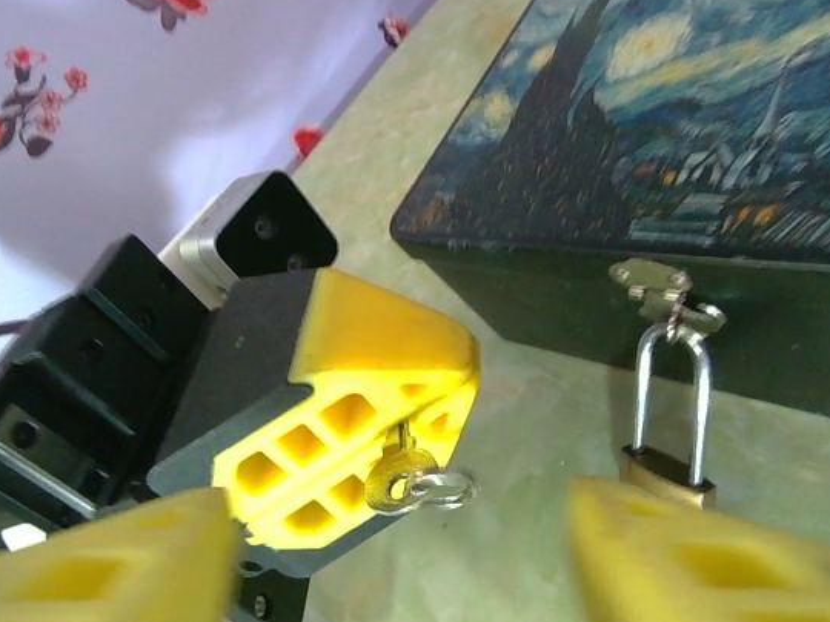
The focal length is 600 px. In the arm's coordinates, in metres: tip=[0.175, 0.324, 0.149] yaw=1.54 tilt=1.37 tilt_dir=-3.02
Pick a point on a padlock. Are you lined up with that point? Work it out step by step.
Padlock: pixel (667, 479)
Going straight down, the gripper lands at: (562, 613)
Offset right in the image ≈ 0.017 m
Offset up in the image ≈ 0.051 m
Image right, in the arm's axes = (cos(yaw), sin(yaw)) = (cos(1.54), sin(1.54)) = (0.031, 1.000)
Image up, in the arm's axes = (-sin(yaw), cos(yaw)) = (-1.000, 0.031)
Move = offset right × image right + offset up × image up = 0.017 × (0.031, 1.000) + 0.051 × (-1.000, 0.031) = (-0.050, 0.019) m
New position = tip + move = (0.175, 0.324) + (-0.050, 0.019) = (0.125, 0.343) m
Distance to move = √((-0.050)² + 0.019²) = 0.053 m
Lined up (within 0.02 m)? 0.053 ≥ 0.02, so no
